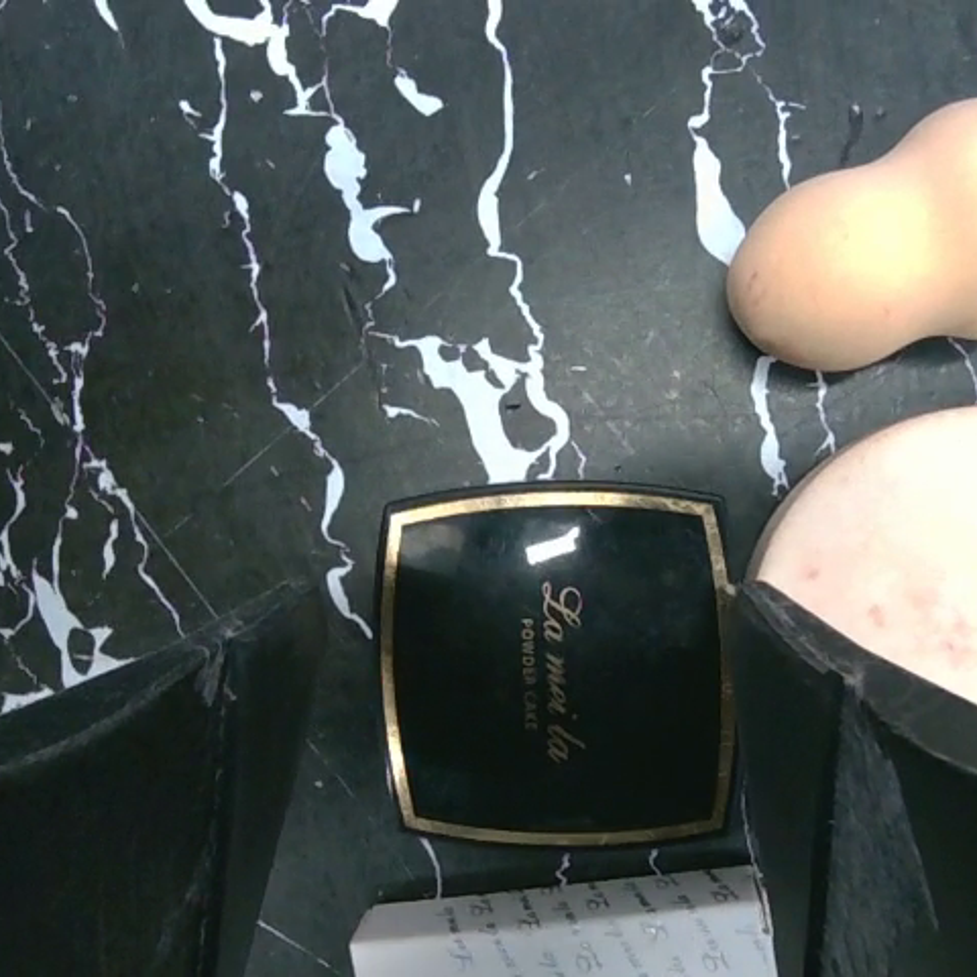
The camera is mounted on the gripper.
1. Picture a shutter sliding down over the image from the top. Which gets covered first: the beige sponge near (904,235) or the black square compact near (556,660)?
The beige sponge
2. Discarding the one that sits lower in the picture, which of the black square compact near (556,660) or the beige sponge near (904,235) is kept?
The beige sponge
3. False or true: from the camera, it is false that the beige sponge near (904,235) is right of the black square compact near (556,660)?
False
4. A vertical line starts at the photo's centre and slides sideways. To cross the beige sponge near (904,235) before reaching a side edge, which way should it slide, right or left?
Right
